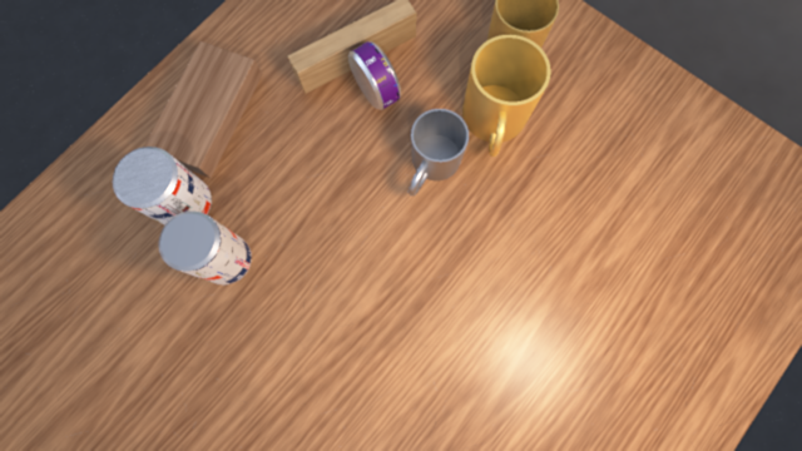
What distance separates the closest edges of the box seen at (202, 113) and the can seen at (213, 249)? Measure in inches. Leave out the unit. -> 3
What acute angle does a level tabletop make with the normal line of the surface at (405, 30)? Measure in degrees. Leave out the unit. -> 0
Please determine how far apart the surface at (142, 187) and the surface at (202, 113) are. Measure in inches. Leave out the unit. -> 6
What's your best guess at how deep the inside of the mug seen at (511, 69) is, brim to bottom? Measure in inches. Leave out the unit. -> 4
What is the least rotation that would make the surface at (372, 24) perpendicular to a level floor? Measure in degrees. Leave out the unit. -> 90
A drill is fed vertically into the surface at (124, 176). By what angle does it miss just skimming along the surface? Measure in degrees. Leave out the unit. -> 90
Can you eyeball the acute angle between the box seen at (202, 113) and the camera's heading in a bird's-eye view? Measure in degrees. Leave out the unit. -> 23
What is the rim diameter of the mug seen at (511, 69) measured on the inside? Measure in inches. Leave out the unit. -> 3
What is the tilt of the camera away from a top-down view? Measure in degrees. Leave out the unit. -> 14
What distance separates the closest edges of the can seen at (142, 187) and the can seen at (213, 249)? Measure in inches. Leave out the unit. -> 1
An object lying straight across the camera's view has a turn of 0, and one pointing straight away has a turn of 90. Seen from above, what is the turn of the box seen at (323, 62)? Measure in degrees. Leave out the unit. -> 30
